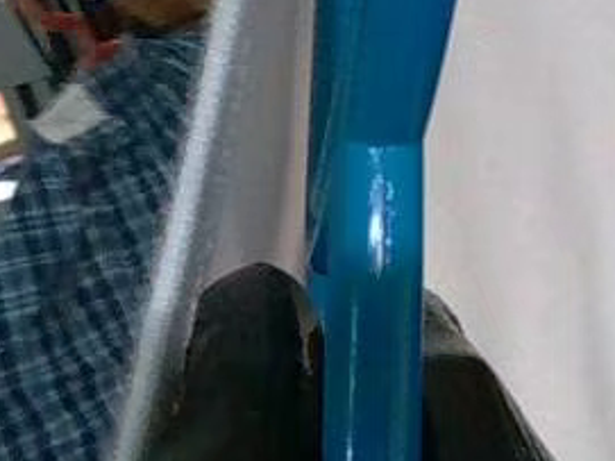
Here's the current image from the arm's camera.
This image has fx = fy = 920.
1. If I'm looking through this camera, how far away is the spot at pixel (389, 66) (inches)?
That's 2.7 in.
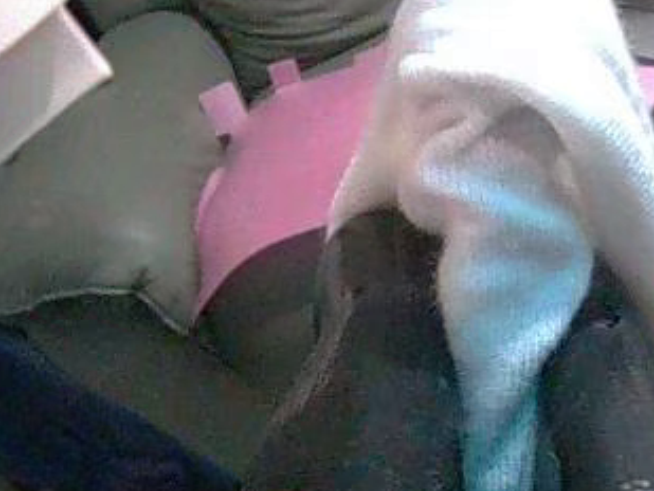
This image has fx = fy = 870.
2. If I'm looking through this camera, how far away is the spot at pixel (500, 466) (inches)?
That's 2.6 in.
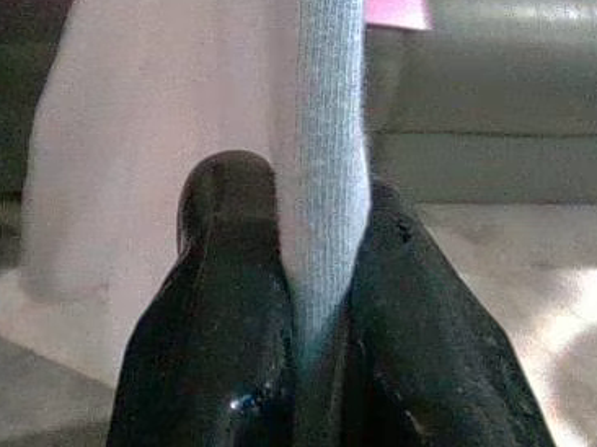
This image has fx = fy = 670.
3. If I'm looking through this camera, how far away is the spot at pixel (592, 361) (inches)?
That's 37.5 in.
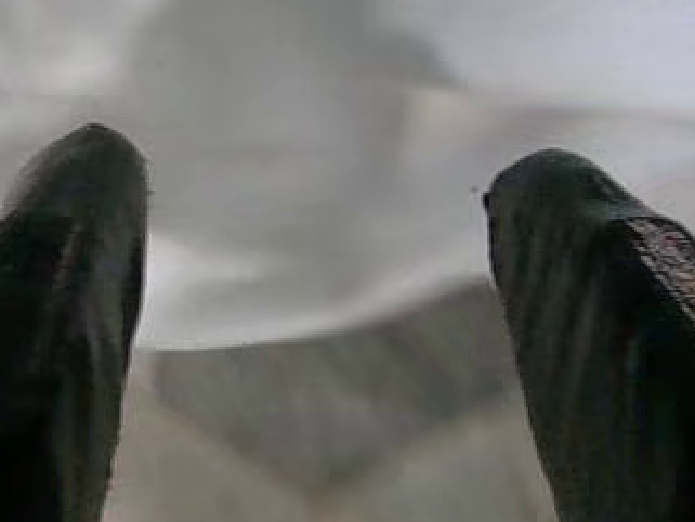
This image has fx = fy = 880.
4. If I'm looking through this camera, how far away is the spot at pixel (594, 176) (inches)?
That's 3.6 in.
